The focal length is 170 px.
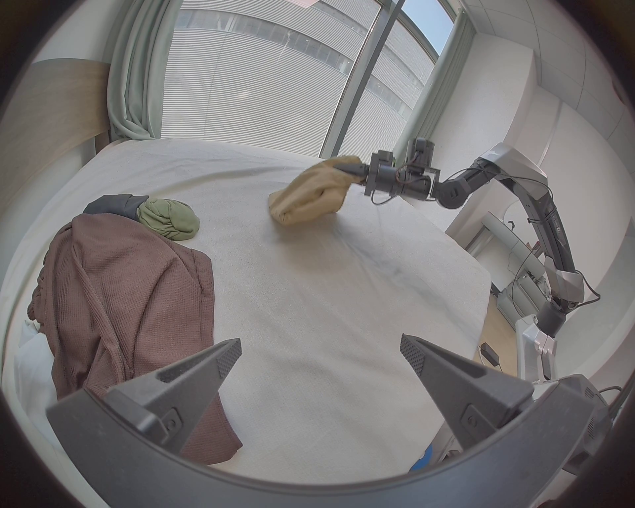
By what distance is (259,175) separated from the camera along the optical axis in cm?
57.5

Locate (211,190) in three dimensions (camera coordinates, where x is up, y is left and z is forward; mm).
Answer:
(174, 288, 406)

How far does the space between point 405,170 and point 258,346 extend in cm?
41.3

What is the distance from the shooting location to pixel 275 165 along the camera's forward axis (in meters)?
0.742

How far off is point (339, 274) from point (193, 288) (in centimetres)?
26.0

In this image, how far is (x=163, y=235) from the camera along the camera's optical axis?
240mm

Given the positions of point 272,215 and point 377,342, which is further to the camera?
point 272,215

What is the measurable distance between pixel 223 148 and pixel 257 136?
17.14 inches

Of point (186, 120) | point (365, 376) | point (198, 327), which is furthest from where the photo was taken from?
point (186, 120)

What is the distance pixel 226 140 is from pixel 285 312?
127.9 centimetres

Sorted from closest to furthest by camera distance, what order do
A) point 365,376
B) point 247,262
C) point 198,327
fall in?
point 198,327
point 365,376
point 247,262

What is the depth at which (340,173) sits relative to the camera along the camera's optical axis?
0.329 metres

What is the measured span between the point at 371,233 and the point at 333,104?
4.308 ft

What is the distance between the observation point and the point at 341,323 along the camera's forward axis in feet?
0.860

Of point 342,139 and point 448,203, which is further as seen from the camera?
point 342,139

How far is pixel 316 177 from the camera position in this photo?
1.067 feet

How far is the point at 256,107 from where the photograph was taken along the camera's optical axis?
91.3cm

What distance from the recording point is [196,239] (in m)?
0.280

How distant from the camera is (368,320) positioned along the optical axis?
28.3 centimetres

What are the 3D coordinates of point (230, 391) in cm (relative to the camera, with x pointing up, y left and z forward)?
(-15.2, 9.7, 14.4)

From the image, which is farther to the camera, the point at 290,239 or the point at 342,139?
the point at 342,139

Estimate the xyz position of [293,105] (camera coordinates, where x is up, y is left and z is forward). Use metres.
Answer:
(1.102, 0.175, 1.013)

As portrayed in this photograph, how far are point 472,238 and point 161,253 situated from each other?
9.254 feet
